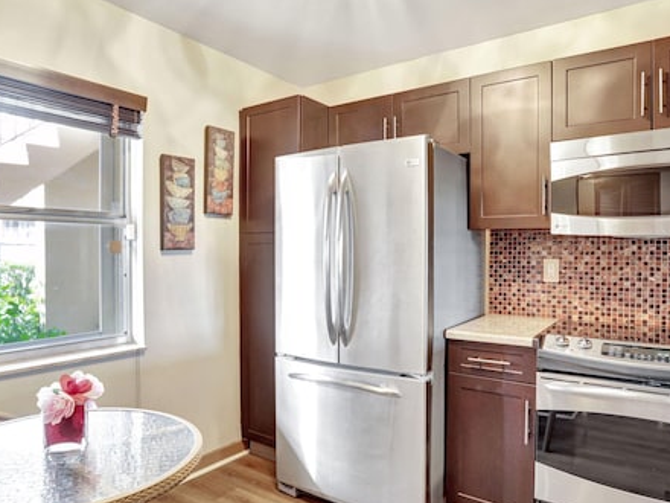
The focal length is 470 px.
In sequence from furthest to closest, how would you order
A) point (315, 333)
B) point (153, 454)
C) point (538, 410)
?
point (315, 333)
point (538, 410)
point (153, 454)

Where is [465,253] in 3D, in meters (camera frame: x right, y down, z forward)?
(0.71, 0.01, 2.53)

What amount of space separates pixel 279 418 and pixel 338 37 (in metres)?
2.25

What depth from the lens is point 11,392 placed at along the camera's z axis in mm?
2093

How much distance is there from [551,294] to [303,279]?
1.41 m

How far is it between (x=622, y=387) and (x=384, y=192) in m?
1.29

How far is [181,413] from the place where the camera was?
2.77 meters

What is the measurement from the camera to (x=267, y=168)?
3.01m

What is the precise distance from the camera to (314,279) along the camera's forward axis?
2455 mm

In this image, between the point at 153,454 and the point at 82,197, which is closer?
the point at 153,454

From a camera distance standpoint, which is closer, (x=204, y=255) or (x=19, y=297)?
(x=19, y=297)

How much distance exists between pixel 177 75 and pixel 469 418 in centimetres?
248

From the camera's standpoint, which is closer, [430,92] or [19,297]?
[19,297]

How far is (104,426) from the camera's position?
166 centimetres

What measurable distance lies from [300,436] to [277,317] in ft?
2.11

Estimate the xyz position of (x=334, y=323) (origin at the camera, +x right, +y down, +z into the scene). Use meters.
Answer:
(0.00, 0.37, 2.37)

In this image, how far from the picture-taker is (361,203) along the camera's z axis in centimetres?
230

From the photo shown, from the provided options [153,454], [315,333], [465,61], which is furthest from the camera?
[465,61]

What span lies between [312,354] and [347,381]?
9.9 inches

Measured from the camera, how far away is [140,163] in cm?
260

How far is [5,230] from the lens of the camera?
2.18 metres

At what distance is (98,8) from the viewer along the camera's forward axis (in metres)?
2.39

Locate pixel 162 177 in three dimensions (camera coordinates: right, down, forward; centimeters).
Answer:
(-98, -42, 268)
